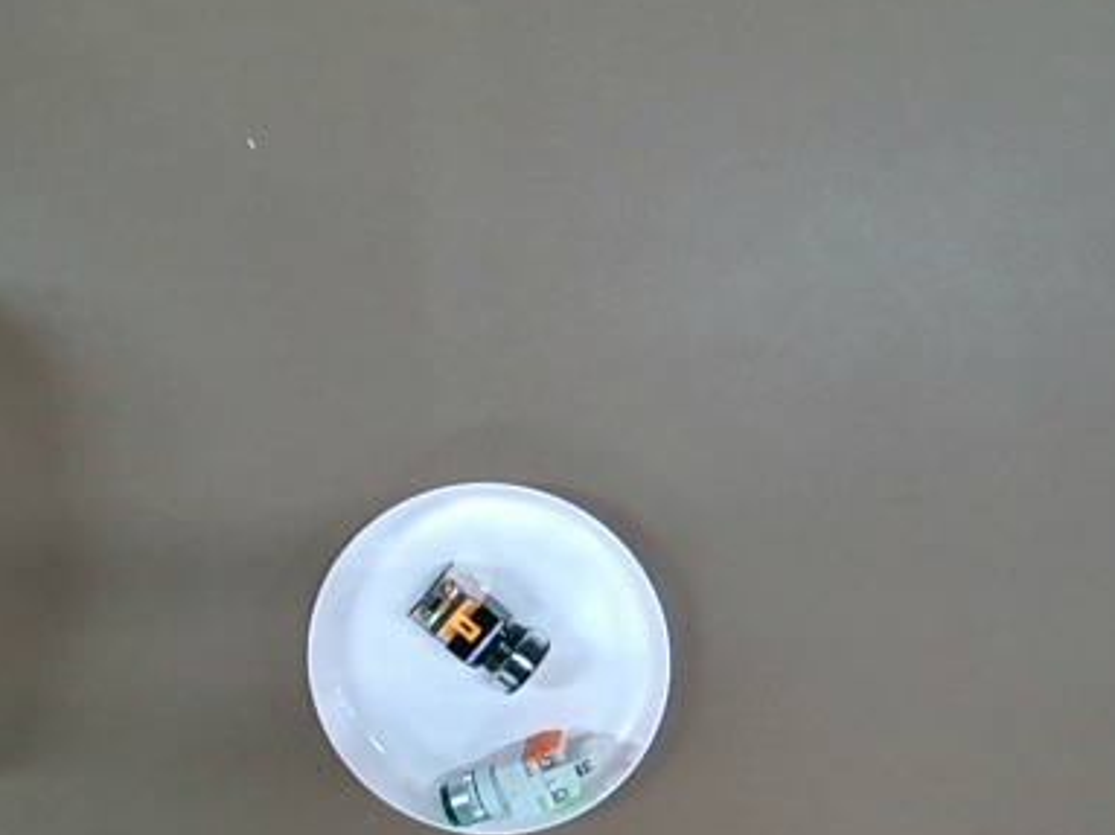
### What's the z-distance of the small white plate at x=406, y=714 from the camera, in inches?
23.1

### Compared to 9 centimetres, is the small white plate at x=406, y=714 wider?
Yes

